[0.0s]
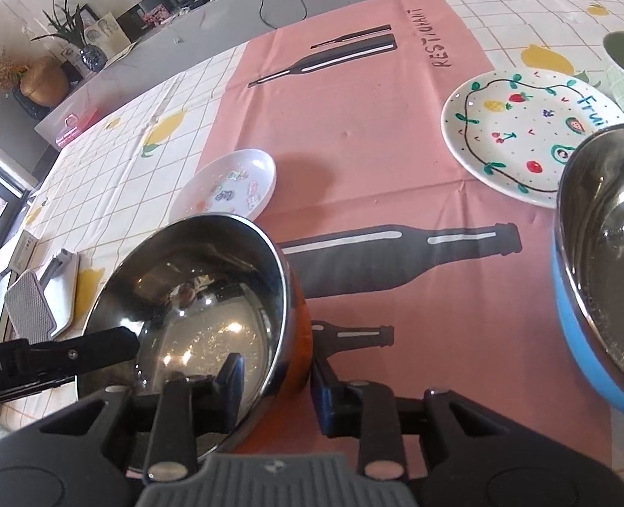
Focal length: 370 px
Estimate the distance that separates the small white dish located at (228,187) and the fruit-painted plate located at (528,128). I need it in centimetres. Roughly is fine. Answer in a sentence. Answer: The small white dish located at (228,187) and the fruit-painted plate located at (528,128) sit about 24 centimetres from each other.
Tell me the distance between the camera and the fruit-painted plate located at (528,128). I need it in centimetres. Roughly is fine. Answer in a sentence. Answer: The fruit-painted plate located at (528,128) is at a depth of 21 centimetres.
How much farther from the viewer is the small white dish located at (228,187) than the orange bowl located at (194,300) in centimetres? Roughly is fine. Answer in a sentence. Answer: Seen from the camera, the small white dish located at (228,187) lies further off than the orange bowl located at (194,300) by about 12 centimetres.
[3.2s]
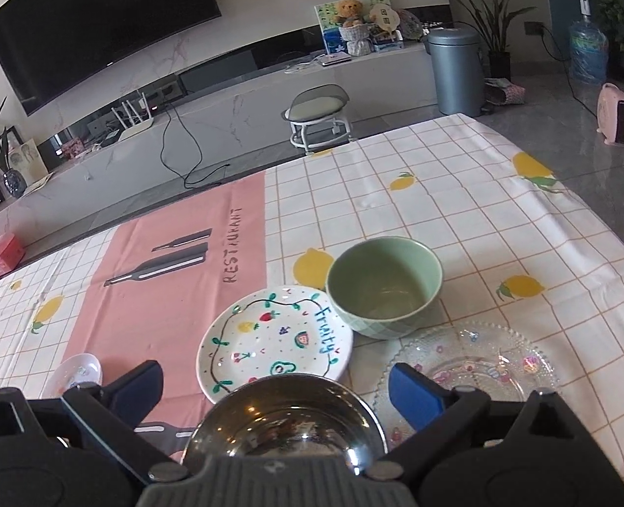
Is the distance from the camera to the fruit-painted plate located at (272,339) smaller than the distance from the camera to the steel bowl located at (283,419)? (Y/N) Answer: N
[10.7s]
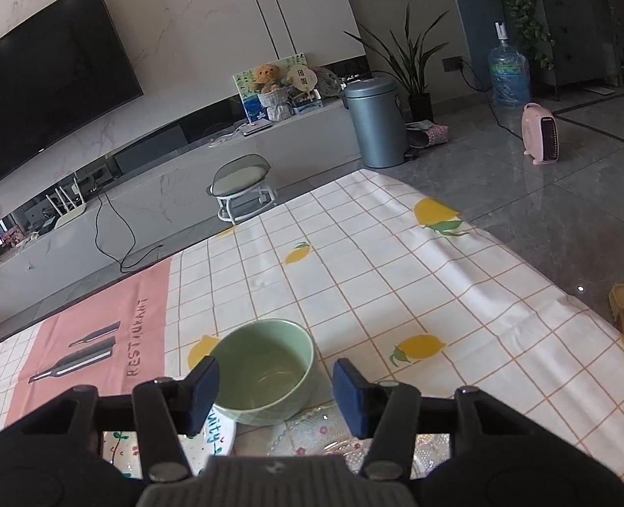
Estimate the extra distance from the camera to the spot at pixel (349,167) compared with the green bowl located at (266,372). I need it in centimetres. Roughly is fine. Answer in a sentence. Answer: Seen from the camera, the spot at pixel (349,167) lies further off than the green bowl located at (266,372) by about 147 centimetres.
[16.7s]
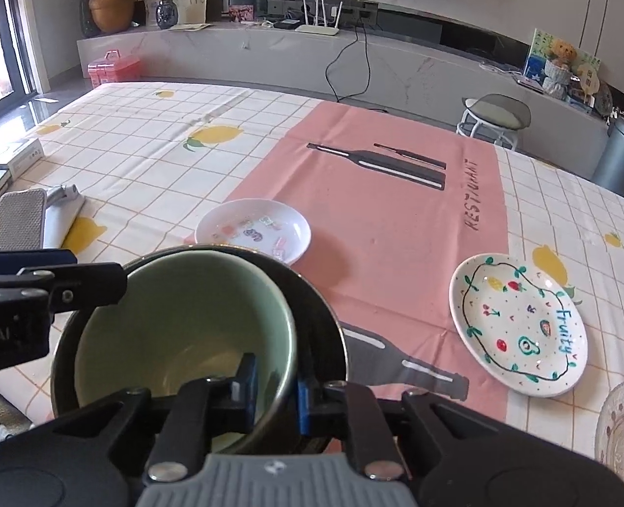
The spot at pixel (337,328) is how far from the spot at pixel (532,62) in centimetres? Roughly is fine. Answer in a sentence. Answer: In the real scene, the spot at pixel (532,62) and the spot at pixel (337,328) are separated by 196 centimetres, point to point.
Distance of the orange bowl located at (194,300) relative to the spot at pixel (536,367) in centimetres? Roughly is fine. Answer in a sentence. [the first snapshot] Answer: The segment joining the spot at pixel (536,367) and the orange bowl located at (194,300) has a length of 17 centimetres.
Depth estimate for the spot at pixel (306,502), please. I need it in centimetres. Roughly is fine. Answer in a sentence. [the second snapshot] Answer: The spot at pixel (306,502) has a depth from the camera of 5 centimetres.
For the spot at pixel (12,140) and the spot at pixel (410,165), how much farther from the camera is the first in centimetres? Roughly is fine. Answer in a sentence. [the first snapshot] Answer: The range offset of the spot at pixel (12,140) beyond the spot at pixel (410,165) is 162 centimetres.
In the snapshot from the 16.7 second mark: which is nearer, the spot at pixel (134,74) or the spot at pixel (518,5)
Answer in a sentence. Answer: When the spot at pixel (134,74) and the spot at pixel (518,5) are compared by distance to the camera, the closer is the spot at pixel (518,5).
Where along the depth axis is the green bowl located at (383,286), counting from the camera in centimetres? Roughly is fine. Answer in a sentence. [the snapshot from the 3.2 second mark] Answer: The green bowl located at (383,286) lies at roughly 34 centimetres from the camera.
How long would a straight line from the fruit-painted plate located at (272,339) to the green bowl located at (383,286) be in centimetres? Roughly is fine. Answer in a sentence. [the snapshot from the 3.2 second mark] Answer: In the real scene, the fruit-painted plate located at (272,339) and the green bowl located at (383,286) are separated by 12 centimetres, point to point.
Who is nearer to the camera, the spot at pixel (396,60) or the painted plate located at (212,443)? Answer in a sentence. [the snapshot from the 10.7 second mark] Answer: Weighing the spot at pixel (396,60) against the painted plate located at (212,443) for camera distance, the nearer is the painted plate located at (212,443).
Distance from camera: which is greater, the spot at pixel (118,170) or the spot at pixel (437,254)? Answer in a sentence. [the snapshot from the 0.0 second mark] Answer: Comparing how far the spot at pixel (118,170) and the spot at pixel (437,254) are from the camera, the farther is the spot at pixel (118,170).
